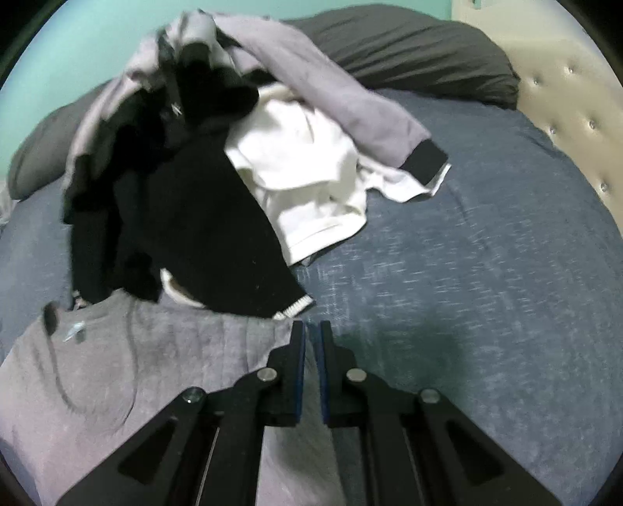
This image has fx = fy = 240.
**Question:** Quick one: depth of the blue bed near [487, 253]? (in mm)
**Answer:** 186 mm.

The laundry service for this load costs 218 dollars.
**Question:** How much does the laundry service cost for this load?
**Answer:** It costs 218 dollars.

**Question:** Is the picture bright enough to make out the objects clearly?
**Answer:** Yes, it's well lit

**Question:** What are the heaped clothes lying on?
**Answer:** A bed

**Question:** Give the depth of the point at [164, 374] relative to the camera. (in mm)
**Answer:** 130 mm.

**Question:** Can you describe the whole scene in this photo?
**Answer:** A bed with blue-grey bedding and dark grey pillows has a pile of black, white and grey clothes on it, with a grey garment spread out nearer the camera. A tufted cream headboard is at the upper right, and a pale green surface is in the background. Two black gripper fingers reach in from the bottom edge.

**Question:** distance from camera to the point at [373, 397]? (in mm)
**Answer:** 68 mm.

